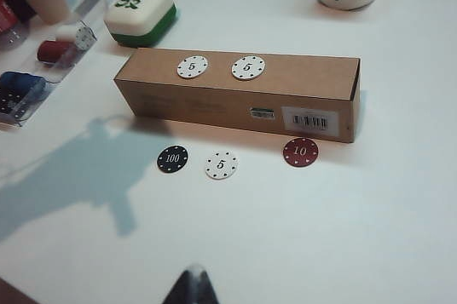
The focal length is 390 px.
<question>For alignment with the maroon chip, what lateral step should the arm take? Give it in metres. Roughly is fine. Number only. Use signs: + is left.</question>
<answer>-0.08</answer>
<question>How much does the wrist need to advance for the fingertips to be even with the rectangular box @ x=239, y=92? Give it in metres. Roughly is fine. Number only.</question>
<answer>0.32</answer>
<question>Need depth of the maroon chip from the camera. Give it in metres. Roughly is fine. Number only.</question>
<answer>0.43</answer>
